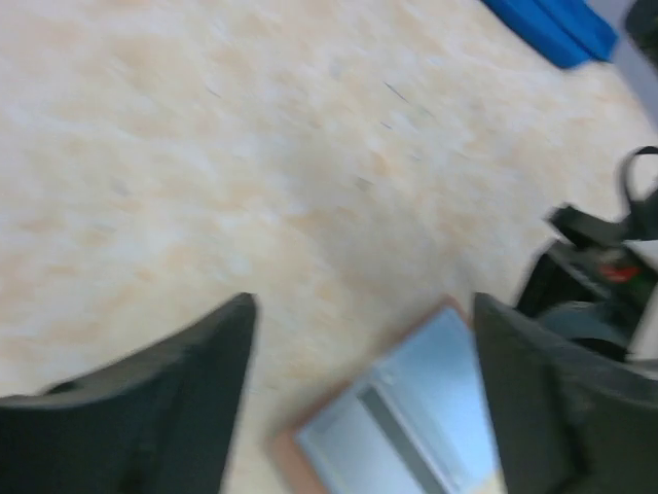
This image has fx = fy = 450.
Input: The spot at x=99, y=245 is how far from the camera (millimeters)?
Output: Approximately 241 millimeters.
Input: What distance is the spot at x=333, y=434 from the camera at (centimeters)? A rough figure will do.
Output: Approximately 24 centimeters.
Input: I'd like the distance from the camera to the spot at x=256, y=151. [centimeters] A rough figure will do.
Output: Approximately 30 centimeters.
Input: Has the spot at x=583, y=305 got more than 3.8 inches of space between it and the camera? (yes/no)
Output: Yes.
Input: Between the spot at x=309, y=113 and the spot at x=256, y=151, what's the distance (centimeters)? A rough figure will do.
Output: Approximately 6 centimeters.
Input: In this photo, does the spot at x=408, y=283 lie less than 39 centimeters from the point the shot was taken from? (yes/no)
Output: Yes.
